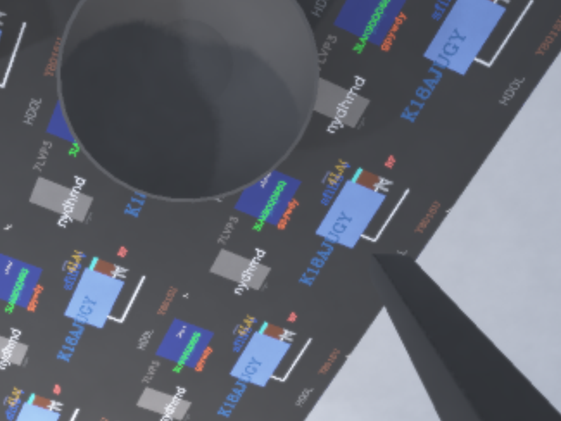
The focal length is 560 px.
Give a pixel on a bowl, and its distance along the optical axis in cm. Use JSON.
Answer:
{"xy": [187, 73], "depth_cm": 44.1}

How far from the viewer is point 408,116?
0.497 m

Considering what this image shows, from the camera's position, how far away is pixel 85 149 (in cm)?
39.5

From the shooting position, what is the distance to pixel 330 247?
0.545 m

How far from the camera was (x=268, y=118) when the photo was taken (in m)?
0.448

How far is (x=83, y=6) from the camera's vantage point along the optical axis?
353mm

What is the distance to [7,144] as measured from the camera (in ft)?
1.458

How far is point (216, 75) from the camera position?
447 millimetres

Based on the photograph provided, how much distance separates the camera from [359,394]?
1.611 metres
